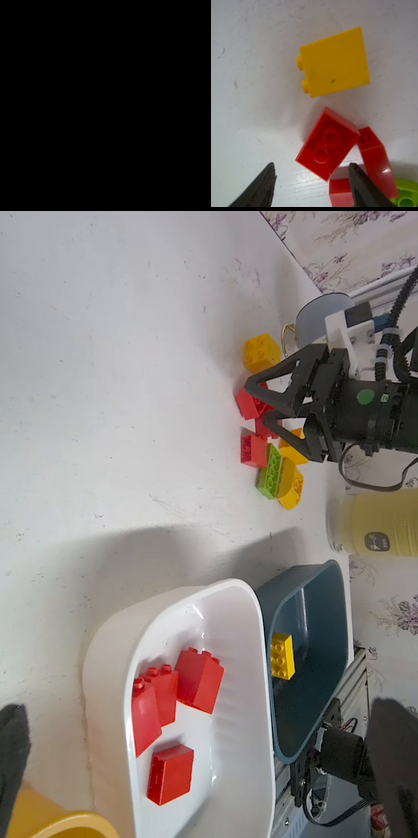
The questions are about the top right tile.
range the surface at (264, 142) to the red brick at (327, 143)	7 cm
straight-line distance the surface at (363, 181) to the surface at (396, 148)	6 cm
the surface at (362, 83) distance from viewpoint	7 cm
sensor-to-red brick at (327, 143) distance	9 cm
3D dist the surface at (362, 83) to the surface at (219, 13)	15 cm
